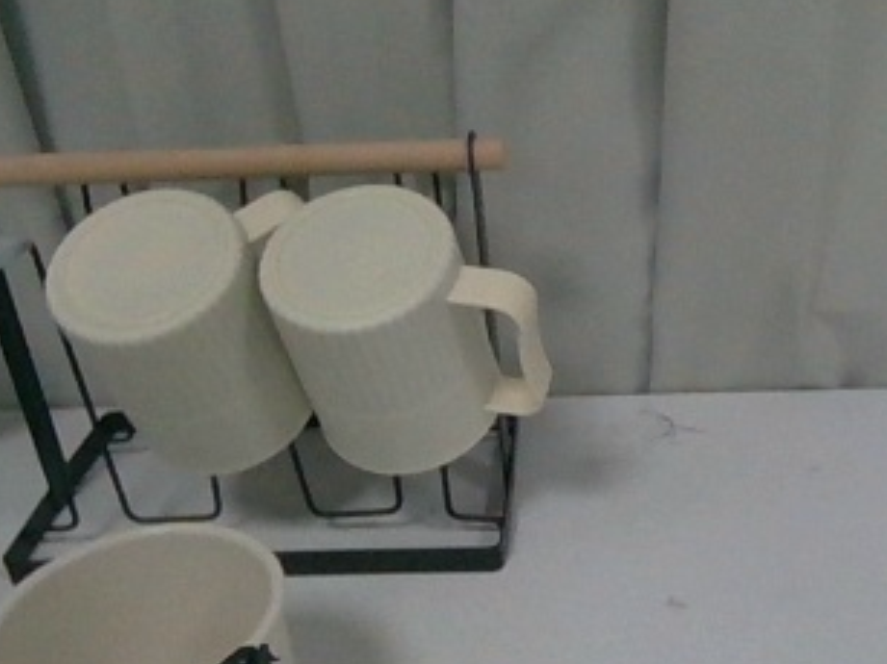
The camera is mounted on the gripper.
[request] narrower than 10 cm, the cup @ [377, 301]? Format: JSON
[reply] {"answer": true}
